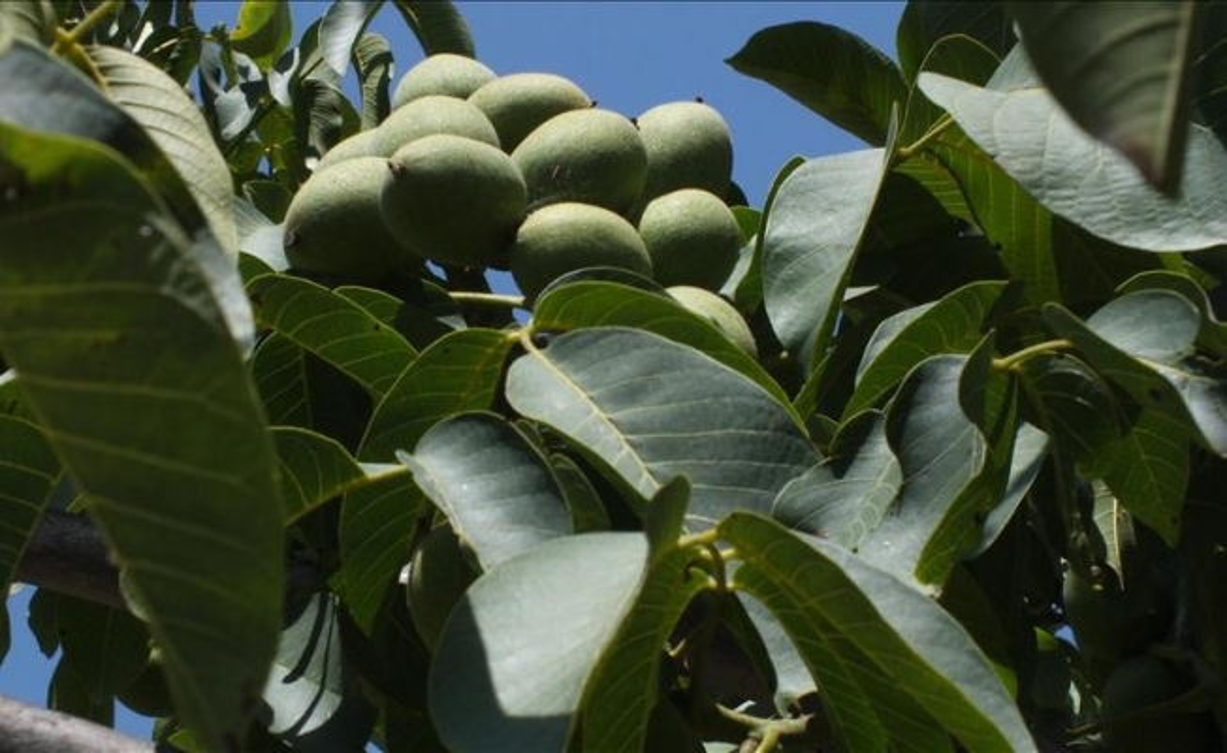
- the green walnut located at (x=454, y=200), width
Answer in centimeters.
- 4.4 cm
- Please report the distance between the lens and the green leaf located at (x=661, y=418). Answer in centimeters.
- 90.3 cm
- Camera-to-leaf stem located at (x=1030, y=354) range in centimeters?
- 96.3 cm
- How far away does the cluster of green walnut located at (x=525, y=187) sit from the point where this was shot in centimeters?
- 107.4 cm
